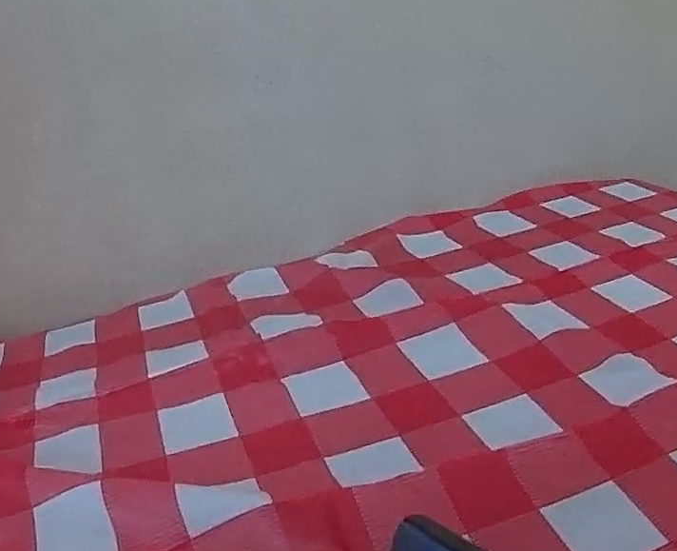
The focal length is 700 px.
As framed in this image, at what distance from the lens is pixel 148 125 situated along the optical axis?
1.352ft

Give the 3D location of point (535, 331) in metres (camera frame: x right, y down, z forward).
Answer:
(0.093, 0.024, 0.321)

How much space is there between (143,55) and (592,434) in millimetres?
319

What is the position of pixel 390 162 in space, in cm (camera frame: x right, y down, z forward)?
(3.6, -7.5, 47.0)

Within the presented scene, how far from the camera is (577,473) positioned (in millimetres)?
229

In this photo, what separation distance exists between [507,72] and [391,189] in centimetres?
12.2

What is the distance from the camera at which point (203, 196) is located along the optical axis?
435mm

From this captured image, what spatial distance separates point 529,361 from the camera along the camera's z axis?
0.30 m

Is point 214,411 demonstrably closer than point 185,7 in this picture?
Yes

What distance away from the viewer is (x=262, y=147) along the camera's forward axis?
0.44 m

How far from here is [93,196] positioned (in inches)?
16.23

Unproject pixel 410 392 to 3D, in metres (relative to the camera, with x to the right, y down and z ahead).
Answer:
(0.030, 0.047, 0.290)

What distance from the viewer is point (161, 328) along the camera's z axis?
0.38 metres

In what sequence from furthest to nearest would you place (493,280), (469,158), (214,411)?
(469,158)
(493,280)
(214,411)

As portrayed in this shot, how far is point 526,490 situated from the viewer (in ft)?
0.74

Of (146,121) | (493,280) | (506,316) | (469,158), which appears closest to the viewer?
(506,316)

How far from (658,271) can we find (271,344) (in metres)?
0.21

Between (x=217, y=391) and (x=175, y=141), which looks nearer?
(x=217, y=391)

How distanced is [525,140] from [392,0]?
13.9 centimetres

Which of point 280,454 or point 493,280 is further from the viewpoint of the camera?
point 493,280

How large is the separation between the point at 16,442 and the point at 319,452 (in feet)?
0.45

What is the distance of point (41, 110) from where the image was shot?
15.23 inches

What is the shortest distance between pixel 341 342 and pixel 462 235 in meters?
0.14
